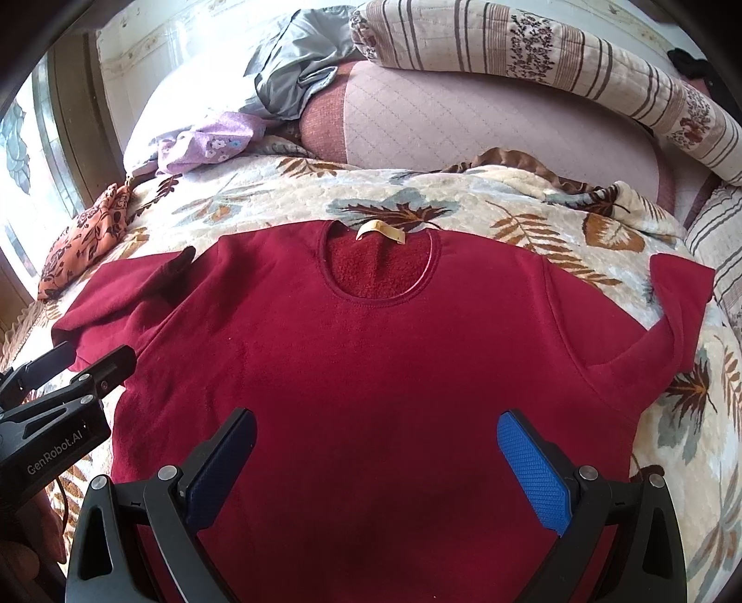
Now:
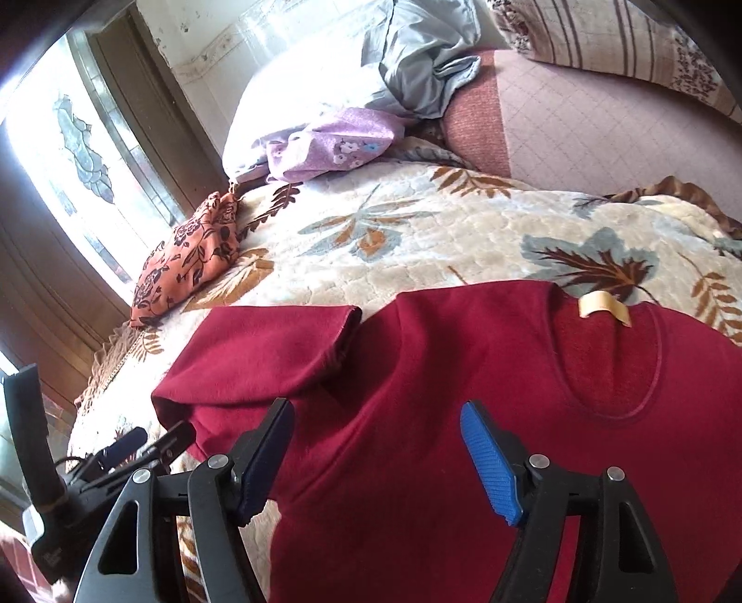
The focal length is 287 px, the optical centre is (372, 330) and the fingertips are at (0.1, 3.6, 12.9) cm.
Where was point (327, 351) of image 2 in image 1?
[163, 266]
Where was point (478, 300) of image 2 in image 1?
[274, 235]
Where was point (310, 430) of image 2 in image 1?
[146, 319]
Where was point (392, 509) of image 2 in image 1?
[191, 365]
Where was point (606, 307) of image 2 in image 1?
[376, 228]
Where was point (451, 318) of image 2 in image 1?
[253, 248]
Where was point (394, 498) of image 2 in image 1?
[193, 357]
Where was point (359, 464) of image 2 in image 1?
[172, 334]
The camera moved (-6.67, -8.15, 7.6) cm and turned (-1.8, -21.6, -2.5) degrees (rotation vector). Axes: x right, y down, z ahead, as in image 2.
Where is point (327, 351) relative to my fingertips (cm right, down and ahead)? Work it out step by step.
Match in image 1: (163, 266)
Lens distortion: too large to triangulate
Estimated depth ≈ 17.0 cm
Right of the camera = (x − centre x) × depth ÷ focal length = (327 − 372) × 17.0 ÷ 287 = -2.7 cm
Down from the camera = (y − centre y) × depth ÷ focal length = (351 − 330) × 17.0 ÷ 287 = 1.2 cm
From the fingertips = (right, down, depth) − fingertips = (-2.7, 1.2, 17.0) − (0.1, 3.6, 12.9) = (-2.8, -2.4, 4.1) cm
Would the fingertips close on that exact spot? no
